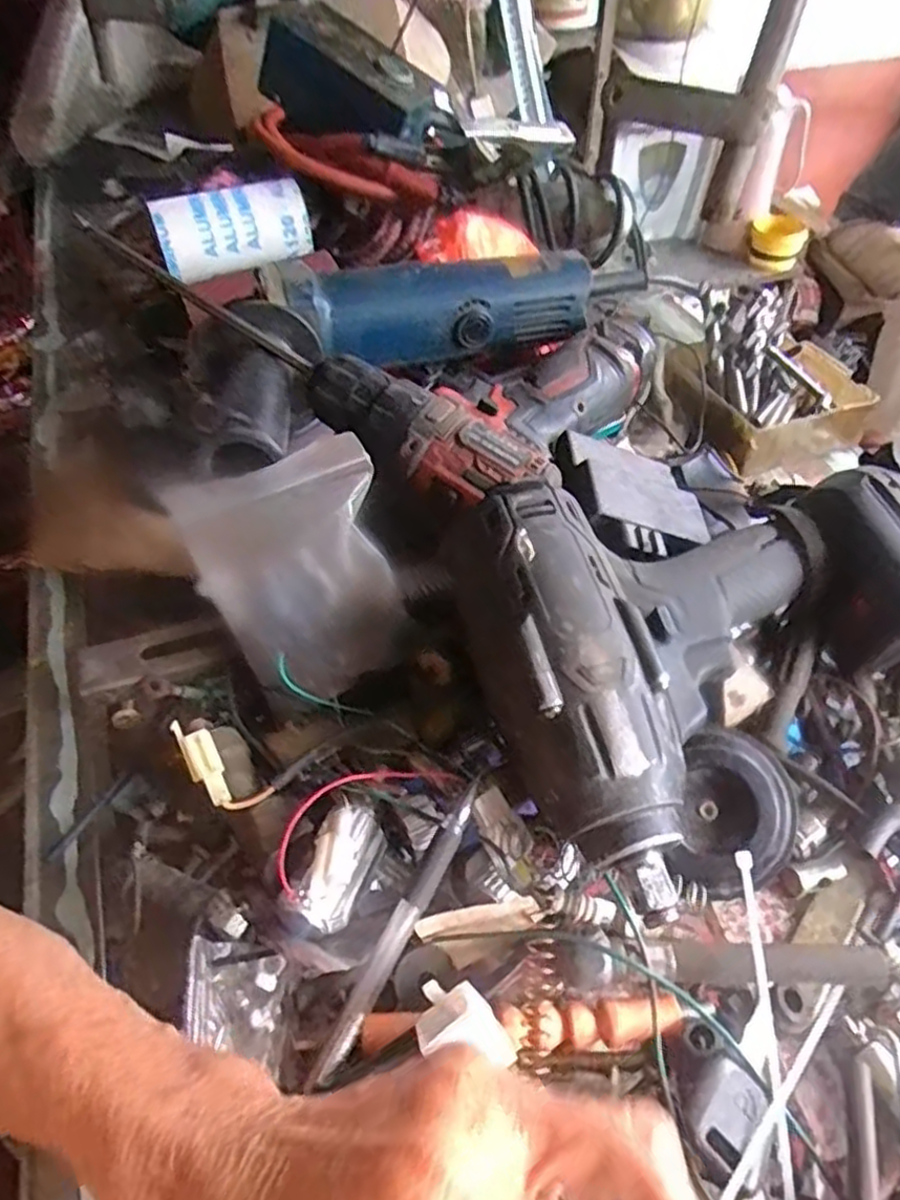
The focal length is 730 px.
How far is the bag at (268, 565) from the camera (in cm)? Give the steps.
Opposite edges: (257, 470), (336, 698)
Physical size ≈ 11.3 cm
Size in the image = sqrt((336 - 257)^2 + (698 - 470)^2) = 241 px
Depth = focal length * physical size / size in the image = 730 * 11.3 / 241 = 34.2 cm
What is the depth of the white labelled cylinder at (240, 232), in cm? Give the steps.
Opposite edges: (158, 245), (306, 208)
Physical size ≈ 12.4 cm
Size in the image = sqrt((306 - 158)^2 + (245 - 208)^2) = 153 px
Depth = focal length * physical size / size in the image = 730 * 12.4 / 153 = 59.2 cm
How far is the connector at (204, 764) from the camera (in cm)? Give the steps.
Opposite edges: (177, 721), (215, 807)
Physical size ≈ 3.8 cm
Size in the image = sqrt((215 - 177)^2 + (807 - 721)^2) = 94 px
Depth = focal length * physical size / size in the image = 730 * 3.8 / 94 = 29.5 cm
